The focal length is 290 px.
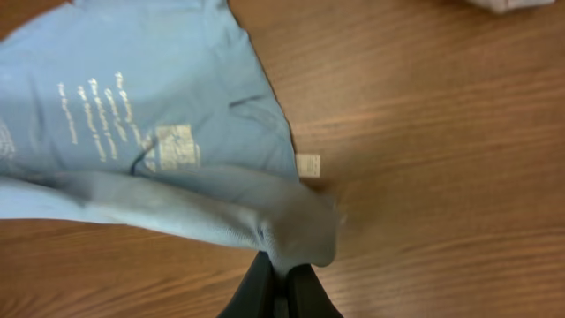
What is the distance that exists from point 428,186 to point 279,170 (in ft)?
0.553

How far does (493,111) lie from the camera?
0.978 ft

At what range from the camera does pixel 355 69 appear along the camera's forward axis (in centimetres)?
32.1

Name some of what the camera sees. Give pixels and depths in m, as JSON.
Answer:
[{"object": "T-shirt", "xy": [132, 97], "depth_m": 0.374}]

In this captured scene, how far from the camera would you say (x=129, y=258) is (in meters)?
0.394

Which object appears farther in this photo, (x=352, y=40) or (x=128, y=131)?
(x=128, y=131)

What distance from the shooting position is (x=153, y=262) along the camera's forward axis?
0.388m

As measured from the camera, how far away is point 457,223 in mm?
313

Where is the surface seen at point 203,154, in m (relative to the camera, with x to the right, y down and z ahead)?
(-0.096, -0.005, 0.362)

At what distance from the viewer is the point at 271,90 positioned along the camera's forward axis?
0.340 m

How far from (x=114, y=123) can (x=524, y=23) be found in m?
0.487

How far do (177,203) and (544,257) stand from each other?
40.8 cm

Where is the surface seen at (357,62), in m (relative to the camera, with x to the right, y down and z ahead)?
(0.086, -0.107, 0.320)

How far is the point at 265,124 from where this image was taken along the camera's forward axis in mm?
344

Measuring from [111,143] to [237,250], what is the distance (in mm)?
223

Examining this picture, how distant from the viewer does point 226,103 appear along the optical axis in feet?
1.153

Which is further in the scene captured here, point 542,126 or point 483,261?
point 483,261

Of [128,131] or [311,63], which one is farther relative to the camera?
[128,131]
